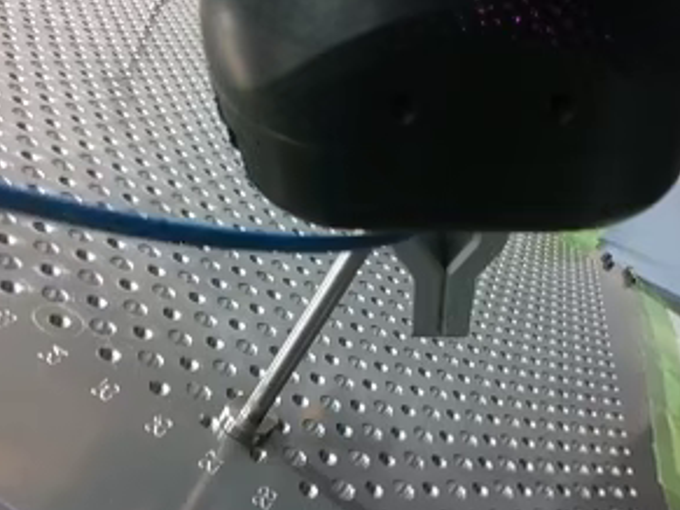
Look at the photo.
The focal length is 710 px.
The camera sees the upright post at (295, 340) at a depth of 228mm.
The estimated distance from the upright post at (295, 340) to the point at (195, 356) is 53mm.
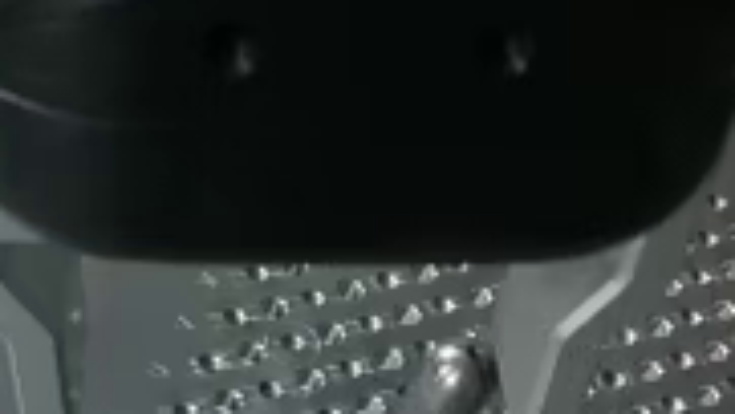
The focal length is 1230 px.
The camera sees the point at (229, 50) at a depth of 80mm.
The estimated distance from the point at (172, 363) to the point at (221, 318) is 24mm.
